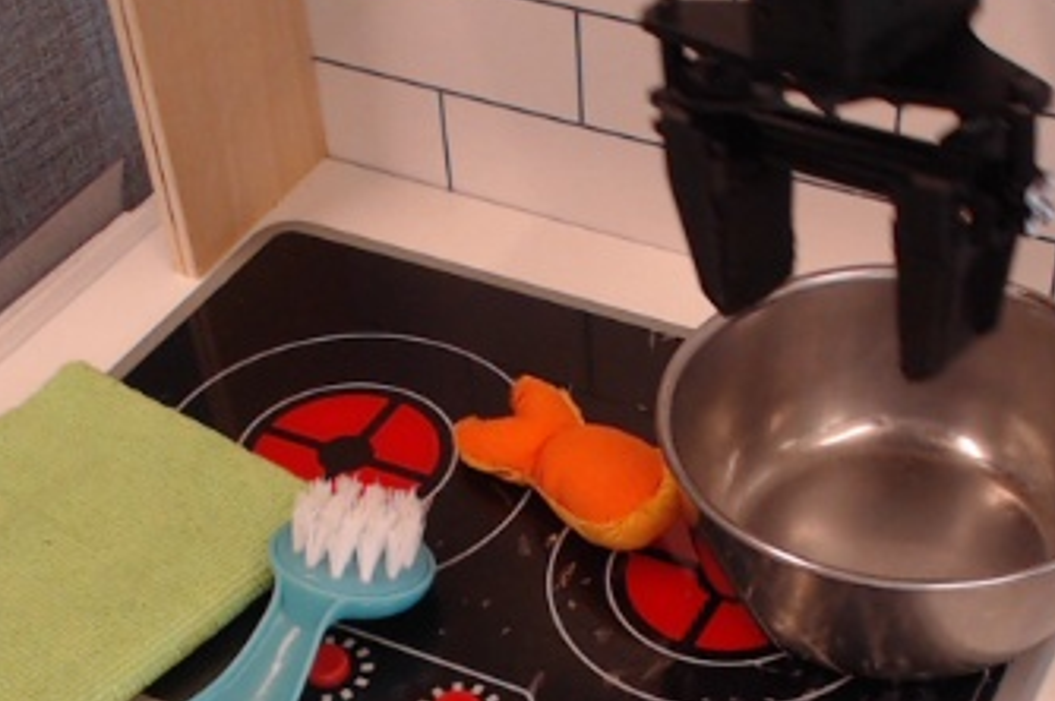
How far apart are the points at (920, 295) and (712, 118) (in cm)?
6.5
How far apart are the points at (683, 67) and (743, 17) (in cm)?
1.8
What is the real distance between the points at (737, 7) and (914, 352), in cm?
8.8
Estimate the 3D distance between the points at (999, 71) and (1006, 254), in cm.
4.2
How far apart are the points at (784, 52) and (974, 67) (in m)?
0.04
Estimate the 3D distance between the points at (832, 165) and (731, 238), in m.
0.04
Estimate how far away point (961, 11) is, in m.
0.41
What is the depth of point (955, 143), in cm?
38.5
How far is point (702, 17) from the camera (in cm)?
42.4
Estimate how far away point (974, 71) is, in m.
0.39
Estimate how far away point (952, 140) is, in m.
0.39
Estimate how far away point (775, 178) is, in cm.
44.7
